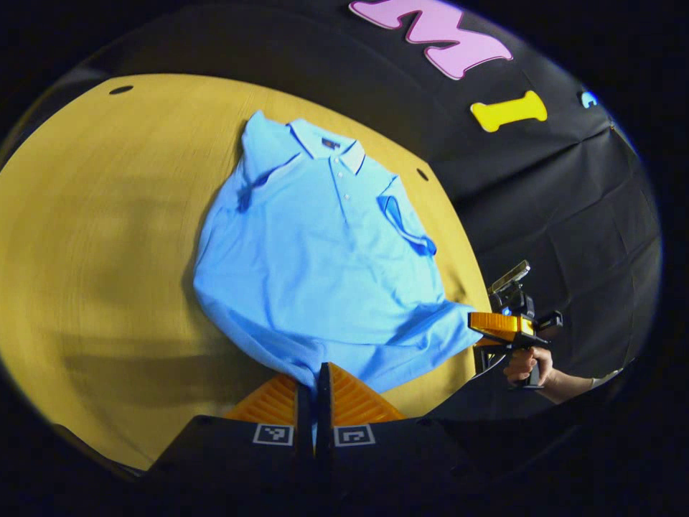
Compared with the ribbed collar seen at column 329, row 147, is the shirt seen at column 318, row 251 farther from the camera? no
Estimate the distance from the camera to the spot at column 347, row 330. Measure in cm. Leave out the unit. 22.7
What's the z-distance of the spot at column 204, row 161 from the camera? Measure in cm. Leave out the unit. 21.1
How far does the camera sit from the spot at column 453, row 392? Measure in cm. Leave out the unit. 30.2
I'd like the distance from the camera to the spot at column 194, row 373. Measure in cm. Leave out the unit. 12.6
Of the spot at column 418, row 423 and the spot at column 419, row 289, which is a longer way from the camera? spot at column 419, row 289
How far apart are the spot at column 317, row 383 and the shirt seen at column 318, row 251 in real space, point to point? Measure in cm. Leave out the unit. 16.5
